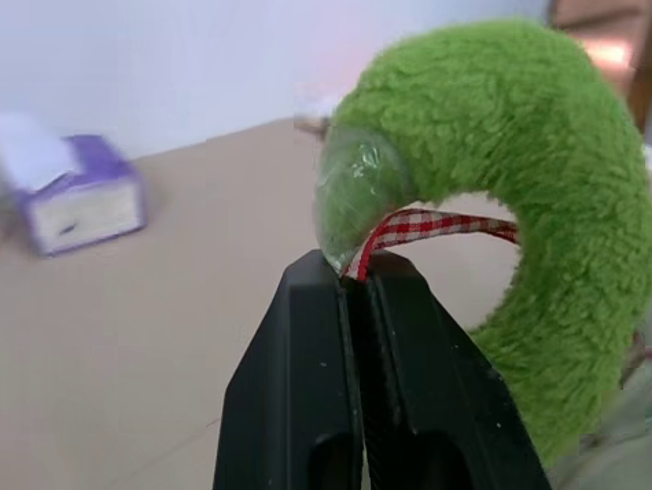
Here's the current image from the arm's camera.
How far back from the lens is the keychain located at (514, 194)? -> 88 millimeters.
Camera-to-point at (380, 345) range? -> 70 millimeters.
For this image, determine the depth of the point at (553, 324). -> 89 millimeters.
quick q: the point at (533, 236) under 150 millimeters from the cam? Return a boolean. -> True
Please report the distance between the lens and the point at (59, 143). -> 474 millimeters.
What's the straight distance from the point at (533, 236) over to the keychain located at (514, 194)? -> 8 millimeters.
